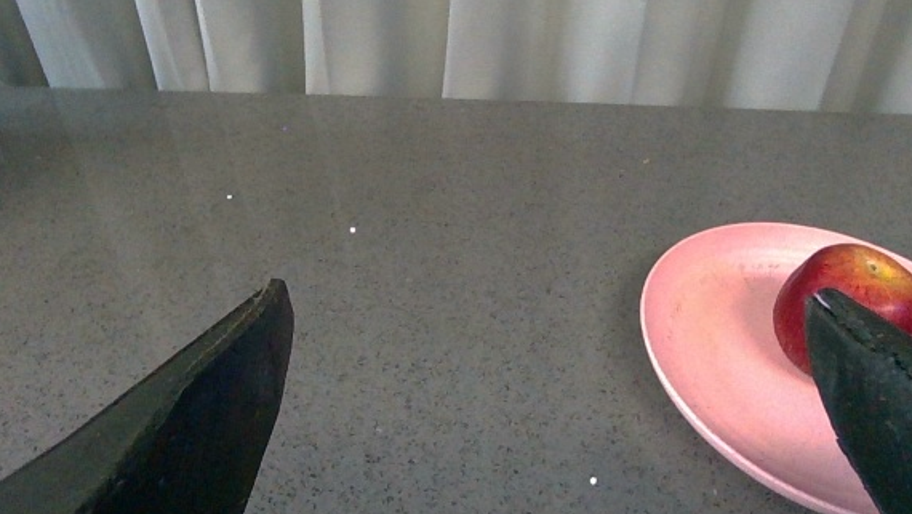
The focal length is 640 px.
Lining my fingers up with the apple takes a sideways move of 8.0 in right.
